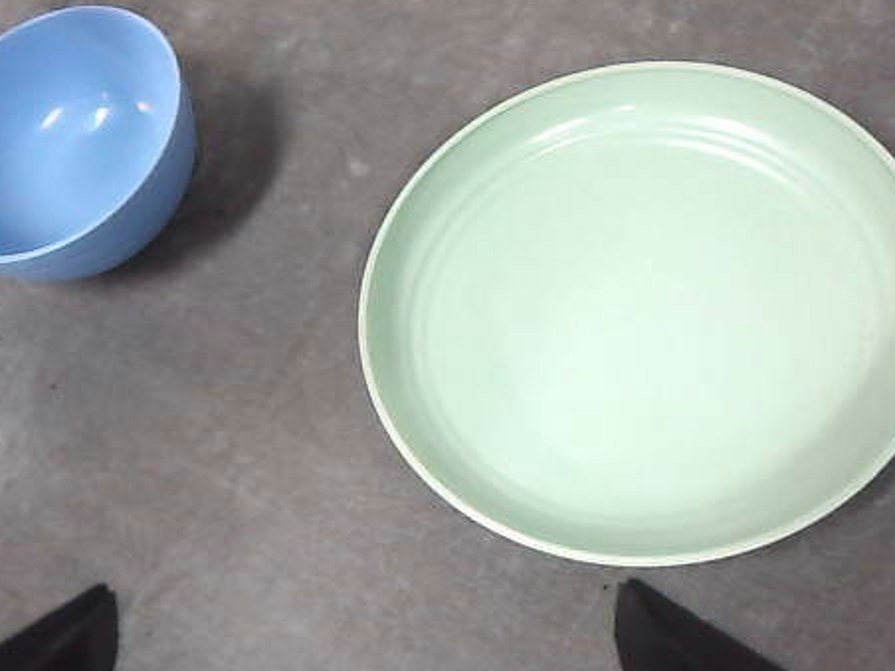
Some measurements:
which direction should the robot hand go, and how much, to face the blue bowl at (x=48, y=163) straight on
158 millimeters to the left, 20 millimeters up

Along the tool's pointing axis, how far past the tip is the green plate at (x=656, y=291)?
228 millimeters

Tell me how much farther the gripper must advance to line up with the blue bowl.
353 millimeters

